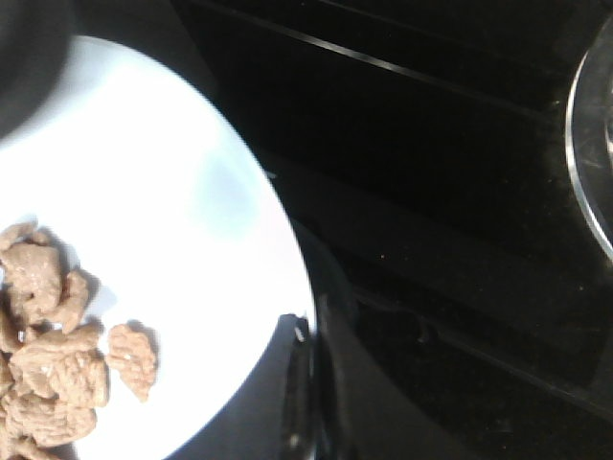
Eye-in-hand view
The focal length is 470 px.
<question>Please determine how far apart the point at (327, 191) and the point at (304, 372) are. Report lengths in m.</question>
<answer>0.135 m</answer>
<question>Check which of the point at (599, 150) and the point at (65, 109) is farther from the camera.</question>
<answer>The point at (599, 150)</answer>
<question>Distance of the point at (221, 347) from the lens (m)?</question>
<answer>0.131 m</answer>
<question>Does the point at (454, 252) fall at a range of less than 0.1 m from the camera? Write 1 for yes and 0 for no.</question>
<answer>0</answer>
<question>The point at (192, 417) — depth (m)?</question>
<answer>0.136 m</answer>
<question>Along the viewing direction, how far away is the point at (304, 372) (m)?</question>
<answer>0.086 m</answer>
